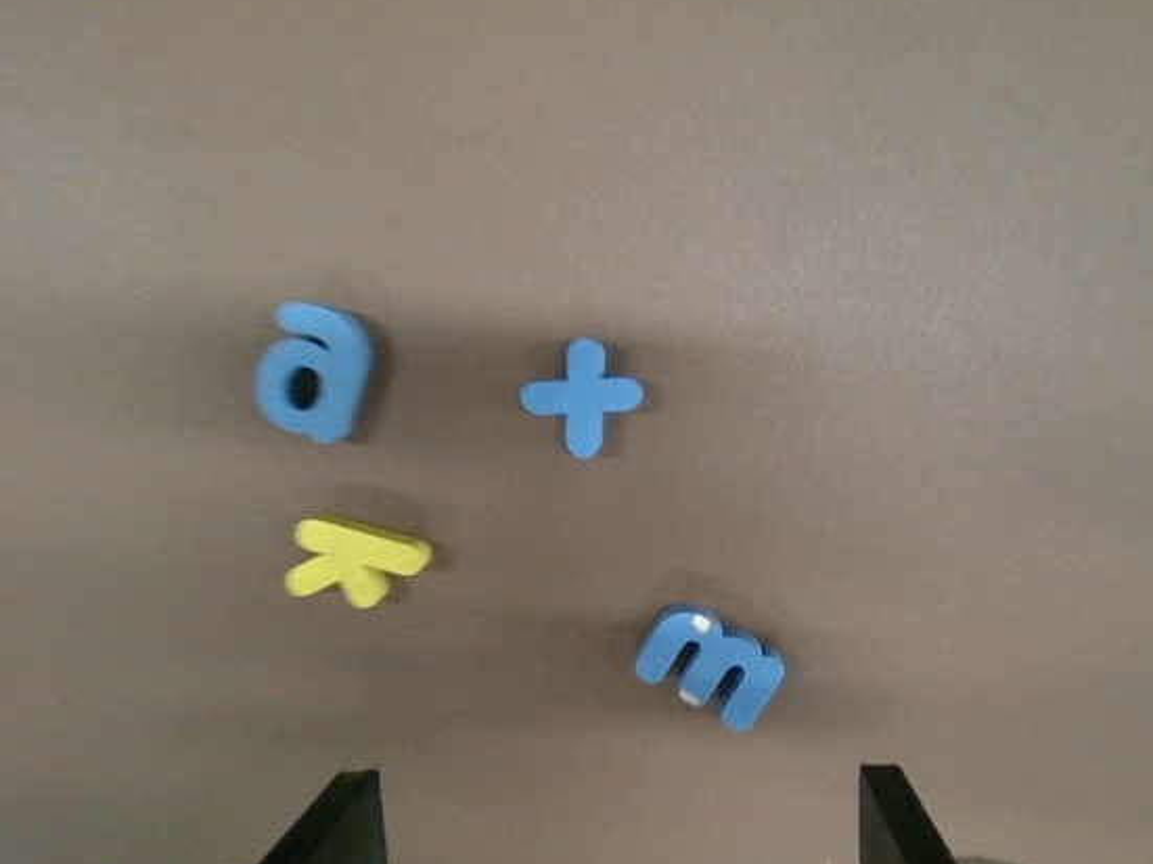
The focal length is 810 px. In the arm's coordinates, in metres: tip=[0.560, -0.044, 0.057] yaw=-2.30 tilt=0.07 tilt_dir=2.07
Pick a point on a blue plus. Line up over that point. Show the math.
Blue plus: at (582, 398)
Where the gripper would land: (637, 671)
Gap right in the picture ≈ -0.011 m
Gap up in the picture ≈ 0.074 m
Picture right, in the arm's axes = (cos(yaw), sin(yaw)) = (cos(-2.30), sin(-2.30)) = (-0.666, -0.746)
Picture up, in the arm's axes = (-sin(yaw), cos(yaw)) = (0.746, -0.666)
Move = gap right × picture right + gap up × picture up = -0.011 × (-0.666, -0.746) + 0.074 × (0.746, -0.666) = (0.063, -0.041) m
New position = tip + move = (0.560, -0.044) + (0.063, -0.041) = (0.623, -0.085) m
Length of the move = √(0.063² + (-0.041)²) = 0.075 m
Lined up to begin with (within 0.02 m)? 0.075 ≥ 0.02, so no
